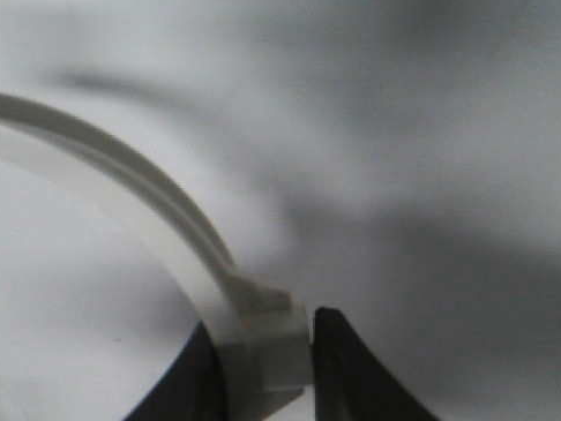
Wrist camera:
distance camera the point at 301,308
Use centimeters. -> Around 11.8 cm.
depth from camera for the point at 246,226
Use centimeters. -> Around 15.6 cm.
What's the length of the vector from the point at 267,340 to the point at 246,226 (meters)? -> Around 0.058 m.
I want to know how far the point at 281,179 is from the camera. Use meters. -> Around 0.152 m.
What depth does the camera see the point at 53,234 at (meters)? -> Around 0.159 m.
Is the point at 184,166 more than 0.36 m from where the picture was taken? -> Nope.
